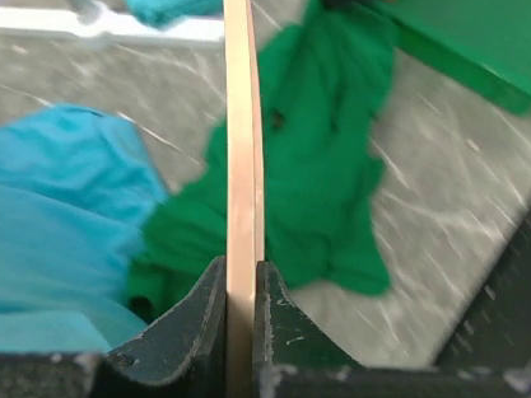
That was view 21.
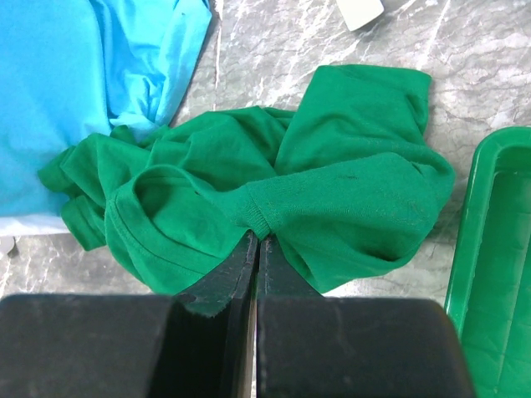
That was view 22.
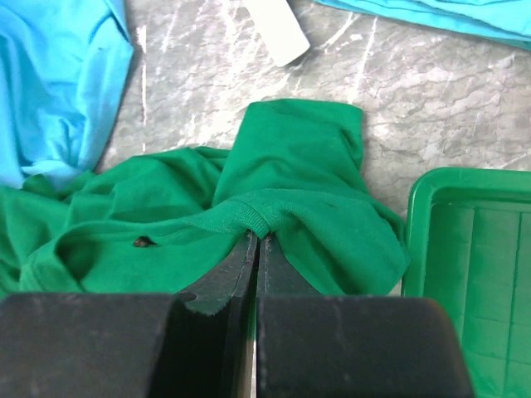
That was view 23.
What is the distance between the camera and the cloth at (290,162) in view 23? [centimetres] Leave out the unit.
22.9
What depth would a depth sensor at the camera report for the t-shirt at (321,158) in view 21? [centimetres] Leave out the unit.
49.6
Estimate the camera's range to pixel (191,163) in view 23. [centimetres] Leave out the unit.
25.8
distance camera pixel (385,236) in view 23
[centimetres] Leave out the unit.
17.0
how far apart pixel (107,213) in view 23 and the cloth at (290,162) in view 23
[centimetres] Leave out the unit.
13.9
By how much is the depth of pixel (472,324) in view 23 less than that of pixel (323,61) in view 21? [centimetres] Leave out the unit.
28.1
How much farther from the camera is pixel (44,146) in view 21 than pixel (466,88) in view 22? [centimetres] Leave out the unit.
31.8
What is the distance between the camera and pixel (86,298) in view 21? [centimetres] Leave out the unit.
38.8
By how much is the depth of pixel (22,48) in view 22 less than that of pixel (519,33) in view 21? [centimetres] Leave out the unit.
22.8
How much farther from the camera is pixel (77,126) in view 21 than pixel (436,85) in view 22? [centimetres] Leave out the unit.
30.7
